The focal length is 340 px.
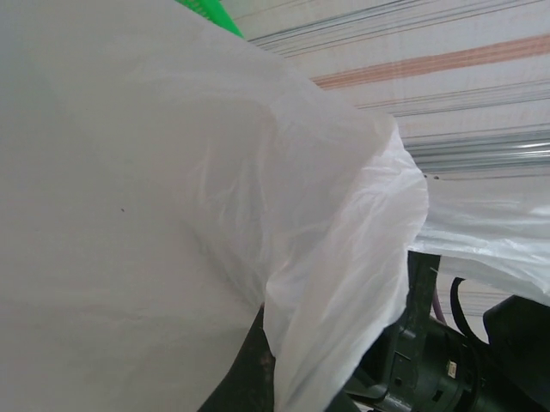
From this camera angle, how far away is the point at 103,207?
173 mm

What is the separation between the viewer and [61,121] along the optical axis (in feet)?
0.590

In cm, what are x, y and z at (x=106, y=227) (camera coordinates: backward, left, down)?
(-17.0, 8.4, 1.2)

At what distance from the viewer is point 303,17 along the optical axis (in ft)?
1.748

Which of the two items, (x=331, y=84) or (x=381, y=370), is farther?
(x=331, y=84)

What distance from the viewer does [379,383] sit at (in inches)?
4.82

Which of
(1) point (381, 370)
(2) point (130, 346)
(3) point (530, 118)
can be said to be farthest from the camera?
(3) point (530, 118)

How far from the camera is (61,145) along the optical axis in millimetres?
178

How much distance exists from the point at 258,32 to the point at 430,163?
1.737 feet

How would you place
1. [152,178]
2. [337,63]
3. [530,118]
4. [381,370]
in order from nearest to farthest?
[381,370] < [152,178] < [337,63] < [530,118]

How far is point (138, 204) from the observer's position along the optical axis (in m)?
0.173

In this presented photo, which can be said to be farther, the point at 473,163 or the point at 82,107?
the point at 473,163

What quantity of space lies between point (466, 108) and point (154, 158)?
0.708 m

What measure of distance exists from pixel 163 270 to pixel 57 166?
82mm

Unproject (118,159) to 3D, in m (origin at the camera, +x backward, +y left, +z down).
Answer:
(-0.177, 0.082, -0.024)

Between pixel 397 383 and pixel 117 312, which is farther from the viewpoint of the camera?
pixel 117 312

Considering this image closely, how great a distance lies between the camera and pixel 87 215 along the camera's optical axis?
0.562 ft

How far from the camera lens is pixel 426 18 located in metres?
0.510

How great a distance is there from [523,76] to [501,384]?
0.624 metres

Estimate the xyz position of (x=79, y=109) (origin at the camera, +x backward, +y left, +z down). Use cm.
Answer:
(-18.1, 10.5, -5.2)

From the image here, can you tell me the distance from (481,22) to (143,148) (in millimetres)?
566

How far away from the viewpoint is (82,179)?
17.5 centimetres

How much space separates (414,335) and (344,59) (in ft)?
1.873
